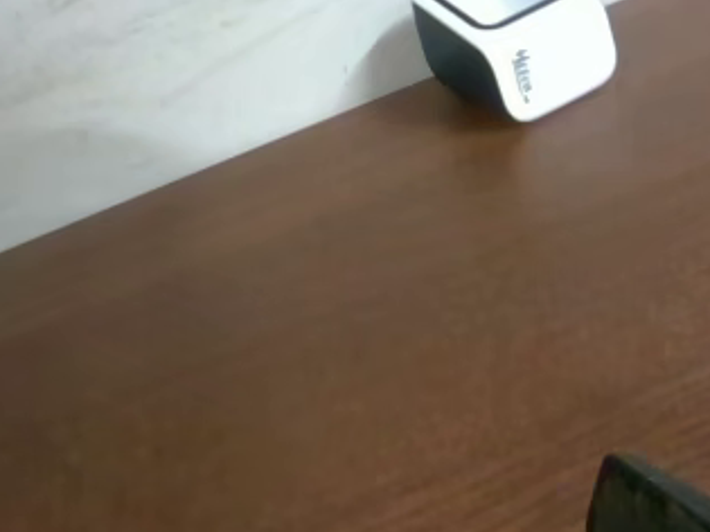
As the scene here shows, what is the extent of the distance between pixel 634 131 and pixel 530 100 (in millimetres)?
70

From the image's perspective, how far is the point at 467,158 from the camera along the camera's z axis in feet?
1.667

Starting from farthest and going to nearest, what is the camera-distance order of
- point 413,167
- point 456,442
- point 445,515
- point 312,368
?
1. point 413,167
2. point 312,368
3. point 456,442
4. point 445,515

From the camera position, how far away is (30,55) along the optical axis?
1.770ft

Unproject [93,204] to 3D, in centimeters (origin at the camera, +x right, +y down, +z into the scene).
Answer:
(-23.0, -5.4, 61.7)

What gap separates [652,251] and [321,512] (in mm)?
207

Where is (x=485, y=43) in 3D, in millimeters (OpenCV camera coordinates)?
(84, -146, 495)

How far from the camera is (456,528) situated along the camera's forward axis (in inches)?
11.31

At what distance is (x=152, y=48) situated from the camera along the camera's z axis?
0.564 meters

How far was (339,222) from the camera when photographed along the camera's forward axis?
1.609 ft

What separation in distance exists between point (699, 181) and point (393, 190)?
0.177 meters

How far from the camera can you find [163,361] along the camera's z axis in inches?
16.45

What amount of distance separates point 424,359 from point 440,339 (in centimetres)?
1.5

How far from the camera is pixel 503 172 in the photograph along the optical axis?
1.581 ft

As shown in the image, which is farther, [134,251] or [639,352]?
[134,251]

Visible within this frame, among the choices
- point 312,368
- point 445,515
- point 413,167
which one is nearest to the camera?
point 445,515

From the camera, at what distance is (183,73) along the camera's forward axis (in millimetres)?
581

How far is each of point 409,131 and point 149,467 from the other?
325 mm

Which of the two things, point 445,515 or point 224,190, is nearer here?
point 445,515

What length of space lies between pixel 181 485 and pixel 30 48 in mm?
381

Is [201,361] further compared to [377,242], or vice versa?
[377,242]

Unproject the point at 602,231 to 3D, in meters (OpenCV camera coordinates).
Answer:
(0.127, -0.019, 0.407)

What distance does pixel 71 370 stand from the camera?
43.6 cm
